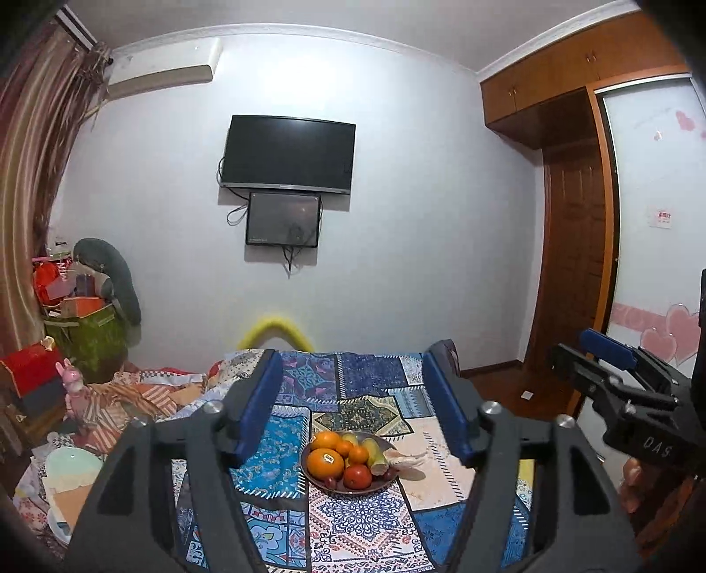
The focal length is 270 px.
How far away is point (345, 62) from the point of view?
53.49 inches

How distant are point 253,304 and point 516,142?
95.22 inches

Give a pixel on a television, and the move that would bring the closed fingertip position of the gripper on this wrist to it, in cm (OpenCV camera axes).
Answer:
(289, 154), offset (-35.3, -73.7, 119.8)

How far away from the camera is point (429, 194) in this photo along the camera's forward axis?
5.418ft

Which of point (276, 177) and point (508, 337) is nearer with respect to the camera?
point (276, 177)

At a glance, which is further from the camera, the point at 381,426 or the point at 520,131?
the point at 520,131

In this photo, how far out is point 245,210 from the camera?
1.384 m

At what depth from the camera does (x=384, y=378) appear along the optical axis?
79.4 cm

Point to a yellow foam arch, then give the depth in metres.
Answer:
(276, 327), 1.502 metres

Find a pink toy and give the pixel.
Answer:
[75, 389]

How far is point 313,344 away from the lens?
5.263ft

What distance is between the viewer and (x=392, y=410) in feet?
2.174

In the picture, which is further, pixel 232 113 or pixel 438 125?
pixel 438 125

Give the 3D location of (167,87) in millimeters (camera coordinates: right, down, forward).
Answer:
(-1212, -1274, 1084)

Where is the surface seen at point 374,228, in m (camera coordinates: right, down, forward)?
(0.122, -0.331, 1.592)

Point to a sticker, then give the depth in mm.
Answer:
(328,458), 398 mm

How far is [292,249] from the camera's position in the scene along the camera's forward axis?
1487 millimetres

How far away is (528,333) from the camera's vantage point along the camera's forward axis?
2035 mm

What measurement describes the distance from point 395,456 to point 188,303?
1.413m

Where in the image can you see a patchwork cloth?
[353, 521]

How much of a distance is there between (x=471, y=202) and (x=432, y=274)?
23.95 inches

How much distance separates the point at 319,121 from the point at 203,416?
1.605 meters

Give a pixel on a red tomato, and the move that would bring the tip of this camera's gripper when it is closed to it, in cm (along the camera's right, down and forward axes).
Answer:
(357, 475), offset (0.5, 28.7, 24.4)
